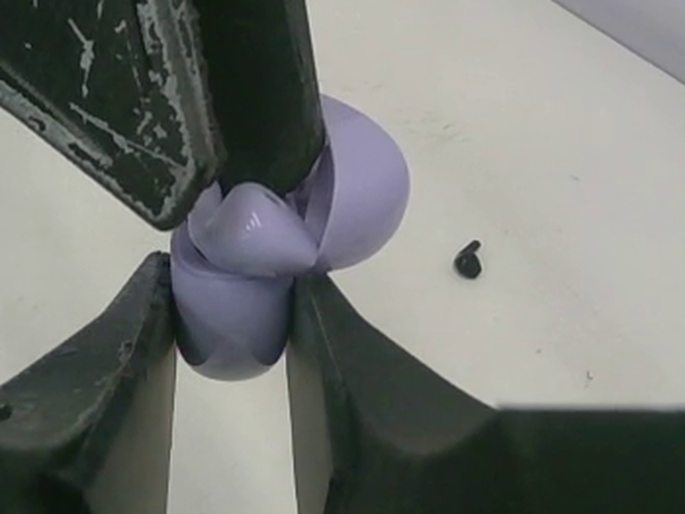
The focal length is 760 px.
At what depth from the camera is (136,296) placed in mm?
117

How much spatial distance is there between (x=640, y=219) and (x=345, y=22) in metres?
0.318

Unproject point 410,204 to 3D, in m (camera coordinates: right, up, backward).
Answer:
(0.044, 0.037, -0.523)

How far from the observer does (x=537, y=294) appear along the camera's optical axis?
1.564ft

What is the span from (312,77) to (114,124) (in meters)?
0.038

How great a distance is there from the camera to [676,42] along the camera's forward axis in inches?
27.10

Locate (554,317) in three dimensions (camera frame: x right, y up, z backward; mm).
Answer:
(121, -34, -466)

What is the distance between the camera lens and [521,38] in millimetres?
703

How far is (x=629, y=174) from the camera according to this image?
57.0cm

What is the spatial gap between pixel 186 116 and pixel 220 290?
3.4 centimetres

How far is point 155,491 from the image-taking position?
10.3 centimetres

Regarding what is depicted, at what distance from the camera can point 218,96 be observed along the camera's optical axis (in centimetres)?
12.1

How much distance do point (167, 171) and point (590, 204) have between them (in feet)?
1.594

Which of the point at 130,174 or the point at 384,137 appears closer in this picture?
the point at 130,174

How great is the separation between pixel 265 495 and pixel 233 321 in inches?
10.49

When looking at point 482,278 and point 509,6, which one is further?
point 509,6

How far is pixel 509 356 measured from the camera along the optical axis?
0.442m

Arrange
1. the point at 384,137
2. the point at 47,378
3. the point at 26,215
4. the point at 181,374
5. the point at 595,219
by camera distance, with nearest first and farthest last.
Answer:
the point at 47,378 → the point at 384,137 → the point at 181,374 → the point at 26,215 → the point at 595,219

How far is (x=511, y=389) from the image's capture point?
1.397ft

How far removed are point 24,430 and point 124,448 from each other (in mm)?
10

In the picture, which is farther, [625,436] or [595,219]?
[595,219]

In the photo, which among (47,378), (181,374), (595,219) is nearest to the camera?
(47,378)

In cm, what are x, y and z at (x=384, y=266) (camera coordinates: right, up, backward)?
(2.5, -0.5, -48.0)
